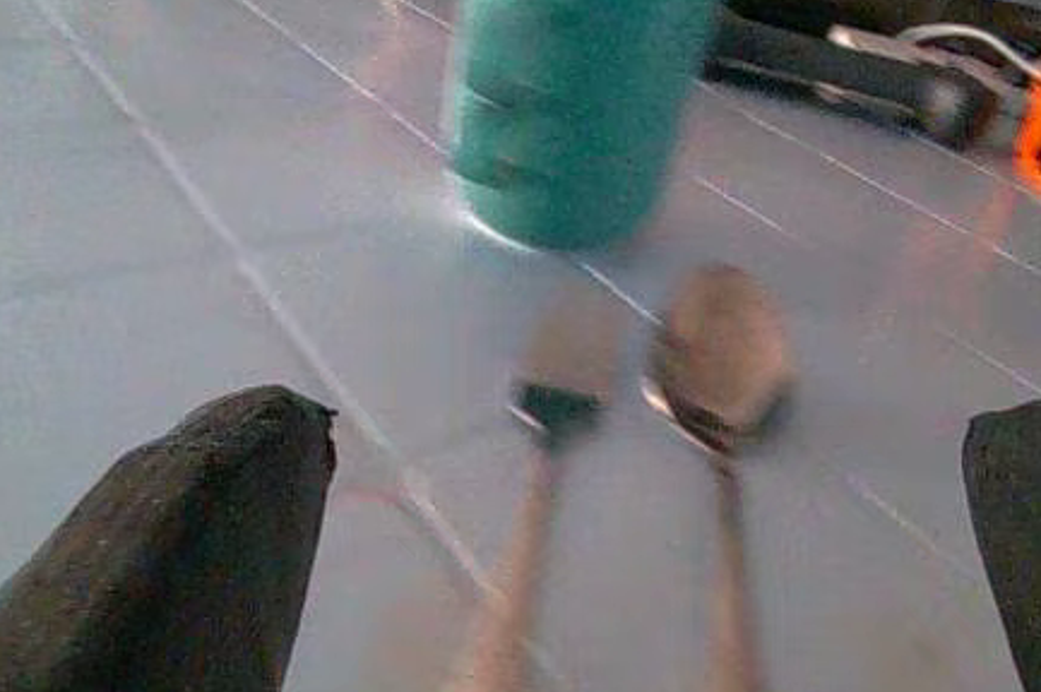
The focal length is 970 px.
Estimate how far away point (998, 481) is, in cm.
9.4
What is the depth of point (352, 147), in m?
0.376
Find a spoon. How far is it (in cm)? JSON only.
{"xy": [720, 368], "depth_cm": 26.9}
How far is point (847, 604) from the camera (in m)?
0.210
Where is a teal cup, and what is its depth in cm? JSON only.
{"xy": [585, 27], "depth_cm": 27.7}
